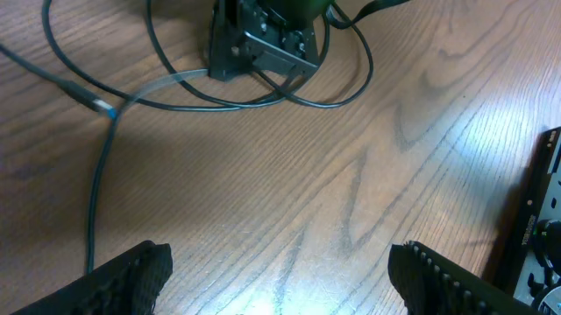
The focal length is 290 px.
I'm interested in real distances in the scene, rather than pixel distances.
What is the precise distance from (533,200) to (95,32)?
523 mm

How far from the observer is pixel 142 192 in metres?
0.226

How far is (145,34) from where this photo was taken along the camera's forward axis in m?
0.265

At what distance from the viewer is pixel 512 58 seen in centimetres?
46.8

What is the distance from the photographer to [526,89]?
0.455 metres

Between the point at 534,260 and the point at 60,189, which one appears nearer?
the point at 60,189

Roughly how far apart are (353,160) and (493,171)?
21.6cm

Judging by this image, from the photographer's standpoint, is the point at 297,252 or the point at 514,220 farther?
the point at 514,220

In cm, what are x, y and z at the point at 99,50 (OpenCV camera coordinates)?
(-16.0, -9.4, 24.7)

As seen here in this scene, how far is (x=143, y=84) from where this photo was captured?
0.251 meters

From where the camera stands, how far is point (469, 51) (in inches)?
17.04

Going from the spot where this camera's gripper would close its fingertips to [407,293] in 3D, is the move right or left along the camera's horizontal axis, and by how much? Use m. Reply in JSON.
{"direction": "right", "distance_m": 0.041}

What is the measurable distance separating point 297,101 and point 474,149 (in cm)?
25.3

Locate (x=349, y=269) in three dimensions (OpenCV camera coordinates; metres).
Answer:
(0.062, 0.104, 0.265)

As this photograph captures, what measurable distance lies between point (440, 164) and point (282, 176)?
206mm

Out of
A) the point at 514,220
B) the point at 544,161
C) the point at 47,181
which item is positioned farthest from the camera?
the point at 544,161

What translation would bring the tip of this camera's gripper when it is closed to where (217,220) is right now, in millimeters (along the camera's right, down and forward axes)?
(-53, 19, 144)

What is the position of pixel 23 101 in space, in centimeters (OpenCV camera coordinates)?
(-19.9, -4.4, 21.6)

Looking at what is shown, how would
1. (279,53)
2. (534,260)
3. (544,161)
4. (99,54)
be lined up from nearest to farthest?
(279,53) < (99,54) < (534,260) < (544,161)

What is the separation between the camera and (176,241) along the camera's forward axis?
8.81 inches

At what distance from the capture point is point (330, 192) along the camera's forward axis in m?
0.282

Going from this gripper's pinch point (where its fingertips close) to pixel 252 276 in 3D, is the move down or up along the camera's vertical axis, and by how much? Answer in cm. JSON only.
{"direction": "down", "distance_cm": 6.4}

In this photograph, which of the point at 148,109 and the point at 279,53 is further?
the point at 148,109

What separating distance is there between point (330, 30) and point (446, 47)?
0.195 meters

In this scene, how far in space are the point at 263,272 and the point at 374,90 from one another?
0.241 metres

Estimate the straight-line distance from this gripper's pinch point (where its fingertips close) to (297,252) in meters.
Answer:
0.166

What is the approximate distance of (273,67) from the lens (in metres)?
0.198
